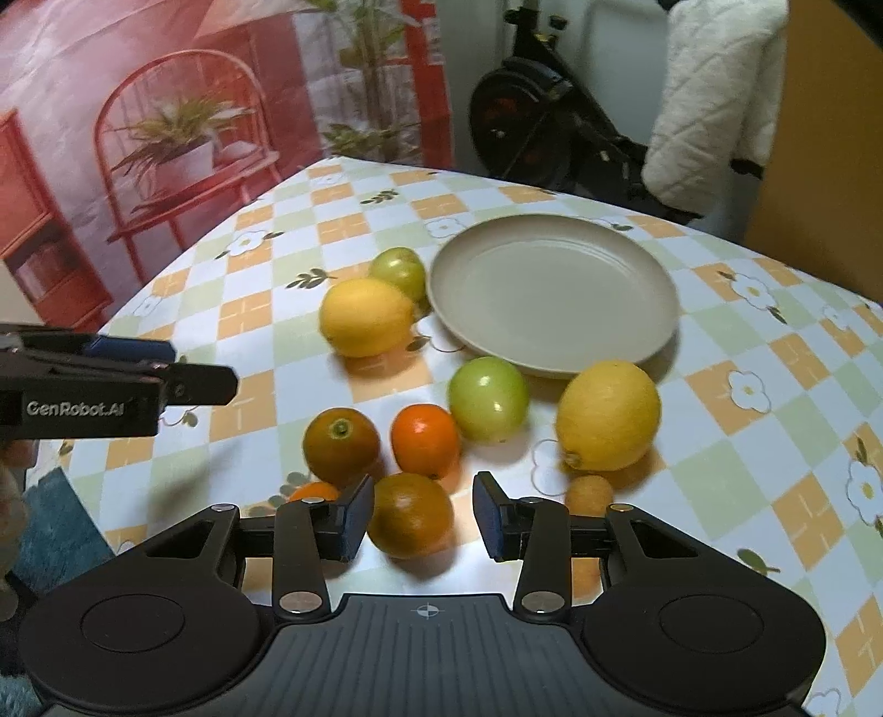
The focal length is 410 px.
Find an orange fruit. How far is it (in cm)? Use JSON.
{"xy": [424, 437], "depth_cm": 21.6}
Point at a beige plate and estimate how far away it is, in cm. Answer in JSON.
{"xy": [553, 294], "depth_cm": 31.5}
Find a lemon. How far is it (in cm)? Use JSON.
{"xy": [608, 409], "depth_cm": 18.9}
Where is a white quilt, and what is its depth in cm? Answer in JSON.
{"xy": [709, 120], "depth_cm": 47.2}
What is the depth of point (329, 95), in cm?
81.3
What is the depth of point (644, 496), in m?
0.207
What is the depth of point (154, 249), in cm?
80.9
